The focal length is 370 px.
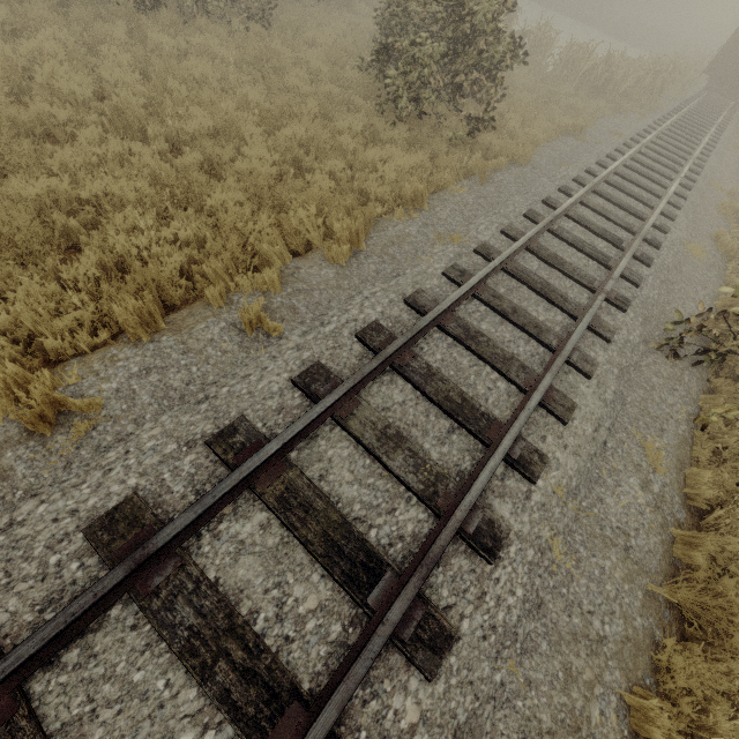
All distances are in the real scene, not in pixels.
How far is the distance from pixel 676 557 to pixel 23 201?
918 cm

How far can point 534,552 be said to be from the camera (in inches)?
133

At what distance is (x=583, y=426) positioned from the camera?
4.42 metres

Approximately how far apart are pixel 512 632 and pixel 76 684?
302 cm

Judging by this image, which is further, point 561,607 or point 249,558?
point 561,607

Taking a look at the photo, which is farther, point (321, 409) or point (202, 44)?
point (202, 44)

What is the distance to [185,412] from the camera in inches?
134

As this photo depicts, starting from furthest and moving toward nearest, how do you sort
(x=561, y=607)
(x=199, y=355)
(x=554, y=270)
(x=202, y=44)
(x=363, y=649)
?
1. (x=202, y=44)
2. (x=554, y=270)
3. (x=199, y=355)
4. (x=561, y=607)
5. (x=363, y=649)

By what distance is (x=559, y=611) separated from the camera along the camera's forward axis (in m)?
3.26

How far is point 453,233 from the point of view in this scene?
654 cm

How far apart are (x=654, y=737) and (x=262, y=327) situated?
503cm

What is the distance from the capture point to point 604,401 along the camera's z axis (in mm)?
4785

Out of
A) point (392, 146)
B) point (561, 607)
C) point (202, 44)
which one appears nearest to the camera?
point (561, 607)

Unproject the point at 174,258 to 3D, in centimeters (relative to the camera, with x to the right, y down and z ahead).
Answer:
(-255, -146, 484)

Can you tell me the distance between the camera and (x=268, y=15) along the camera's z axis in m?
11.0

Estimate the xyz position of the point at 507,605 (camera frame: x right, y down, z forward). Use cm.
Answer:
(115, 196, 307)

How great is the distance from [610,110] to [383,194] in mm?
15042

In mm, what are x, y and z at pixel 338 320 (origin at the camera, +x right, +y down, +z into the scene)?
(-374, -599, 4512)

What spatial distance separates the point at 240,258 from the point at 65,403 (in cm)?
271

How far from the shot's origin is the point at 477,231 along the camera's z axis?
6566 millimetres

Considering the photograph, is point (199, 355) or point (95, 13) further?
point (95, 13)

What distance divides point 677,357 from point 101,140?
33.4ft
